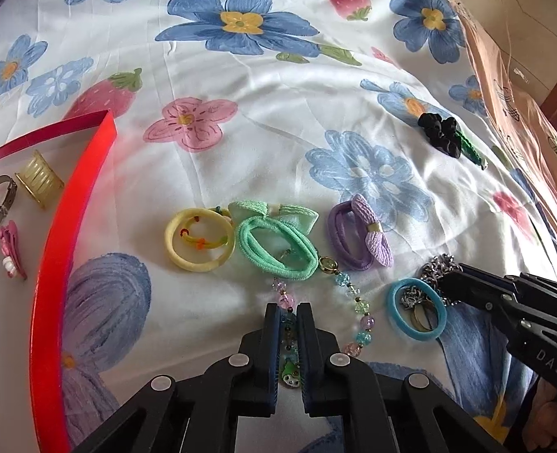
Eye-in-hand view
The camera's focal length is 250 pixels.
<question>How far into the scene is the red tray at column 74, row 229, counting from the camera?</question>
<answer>12.0 cm</answer>
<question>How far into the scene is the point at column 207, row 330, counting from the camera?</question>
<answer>10.8 cm</answer>
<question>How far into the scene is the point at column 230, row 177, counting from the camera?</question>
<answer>16.7 cm</answer>
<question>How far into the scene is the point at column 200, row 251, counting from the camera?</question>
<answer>12.9 cm</answer>
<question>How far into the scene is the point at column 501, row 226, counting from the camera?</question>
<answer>18.2 cm</answer>
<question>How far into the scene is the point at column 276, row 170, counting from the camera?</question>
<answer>17.7 cm</answer>
